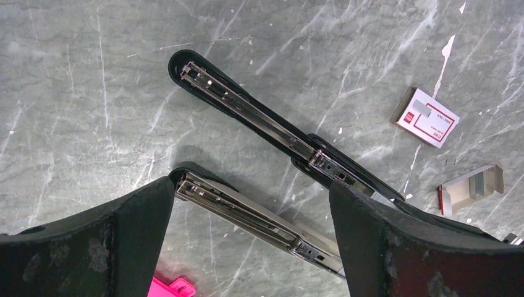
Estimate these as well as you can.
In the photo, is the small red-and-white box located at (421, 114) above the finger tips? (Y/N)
Y
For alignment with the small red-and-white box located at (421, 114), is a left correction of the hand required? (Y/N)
N
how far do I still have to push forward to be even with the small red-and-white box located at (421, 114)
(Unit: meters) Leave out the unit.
0.118
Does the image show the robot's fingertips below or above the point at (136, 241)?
above
